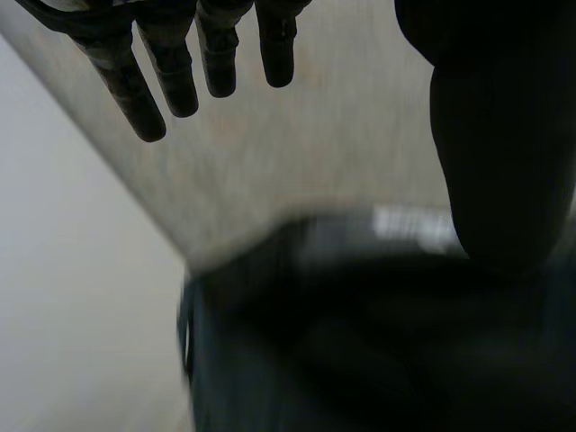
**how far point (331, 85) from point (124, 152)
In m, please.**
Point (124, 152) lies at a distance from point (331, 85) of about 0.322 m.

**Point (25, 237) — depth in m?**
Looking through the camera, point (25, 237) is about 0.460 m away.

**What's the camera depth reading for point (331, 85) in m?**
Measured from the camera, point (331, 85) is 0.501 m away.

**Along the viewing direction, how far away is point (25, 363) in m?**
Point (25, 363) is at a depth of 0.429 m.

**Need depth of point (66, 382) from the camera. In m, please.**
The photo places point (66, 382) at a depth of 0.452 m.

